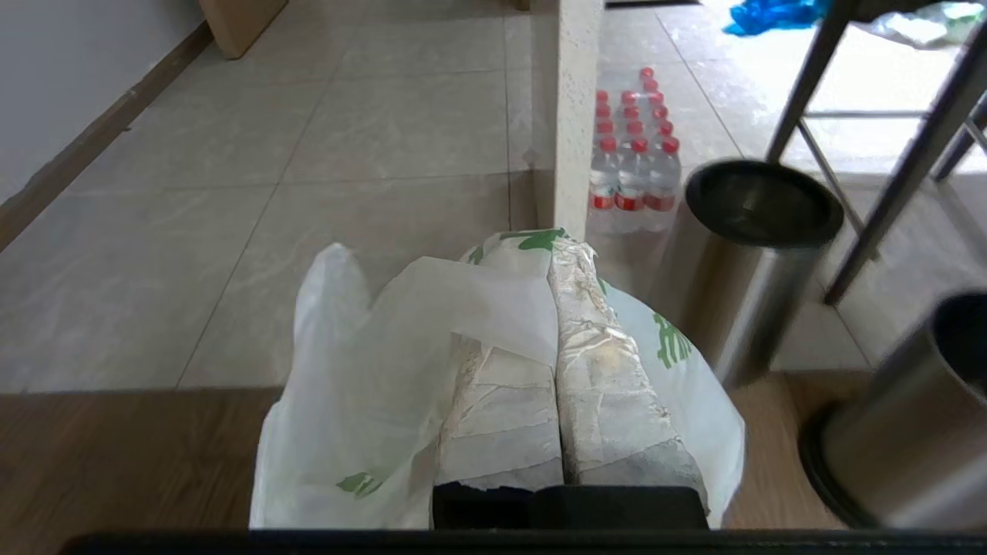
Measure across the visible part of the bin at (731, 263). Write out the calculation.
Real size ≈ 19.8 cm
Endpoints: (672, 233), (801, 299)
Apparent size = √((801 - 672)² + (299 - 233)²) = 145 px
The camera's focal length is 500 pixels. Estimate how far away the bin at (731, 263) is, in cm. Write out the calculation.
Distance from the camera = focal length × real size / apparent size = 500 × 19.8 / 145 = 68.3 cm
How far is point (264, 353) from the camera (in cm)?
92.8
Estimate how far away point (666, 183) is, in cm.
100.9
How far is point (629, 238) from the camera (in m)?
1.09
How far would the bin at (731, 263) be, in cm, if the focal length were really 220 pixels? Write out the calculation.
Distance from the camera = focal length × real size / apparent size = 220 × 19.8 / 145 = 30.0 cm
